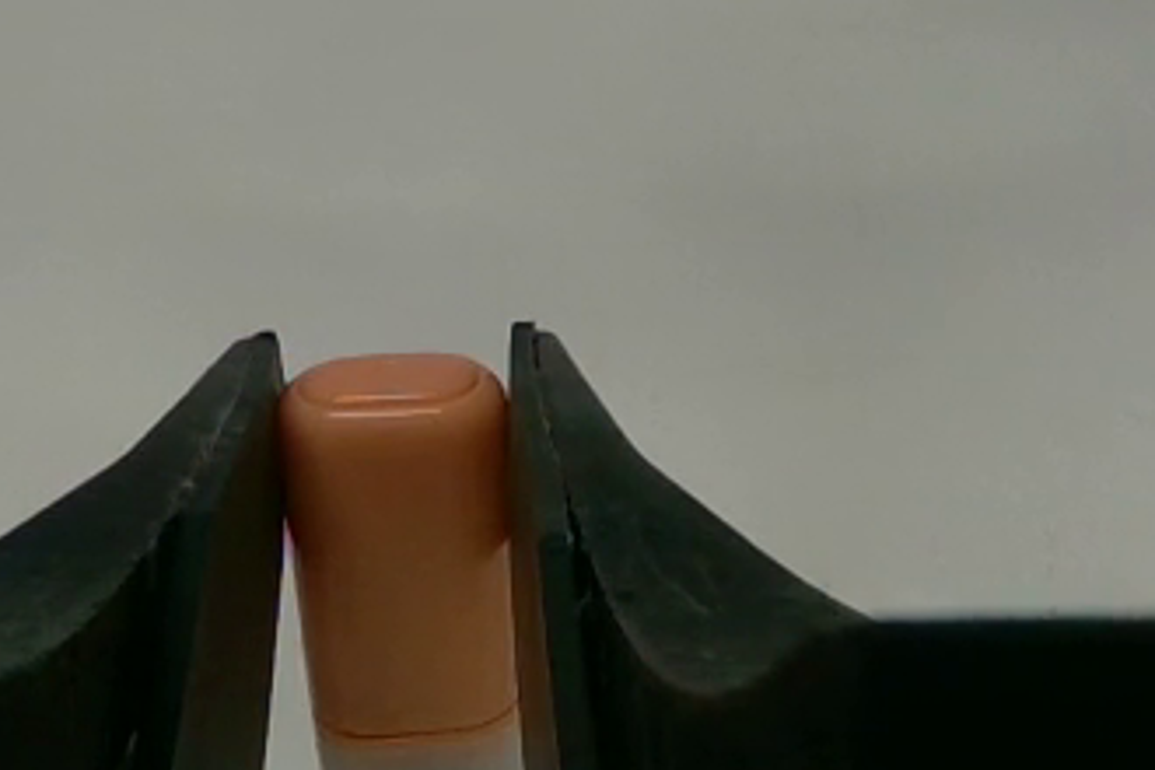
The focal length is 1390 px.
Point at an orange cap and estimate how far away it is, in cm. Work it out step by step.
Position in the image: (397, 439)
Edge pixels: (391, 355), (405, 732)
Apparent size = √((405 − 391)² + (732 − 355)²) = 377 px
Physical size ≈ 4.2 cm
Distance from the camera = focal length × physical size / apparent size = 1390 × 4.2 / 377 = 15.5 cm
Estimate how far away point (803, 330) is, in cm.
32.9
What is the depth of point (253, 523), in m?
0.12
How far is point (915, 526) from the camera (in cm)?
29.6
